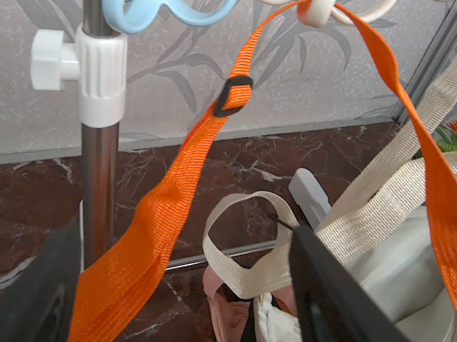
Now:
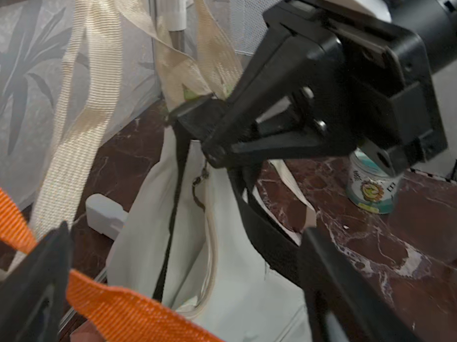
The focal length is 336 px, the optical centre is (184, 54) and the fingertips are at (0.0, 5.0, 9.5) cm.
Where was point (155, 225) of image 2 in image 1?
[411, 265]
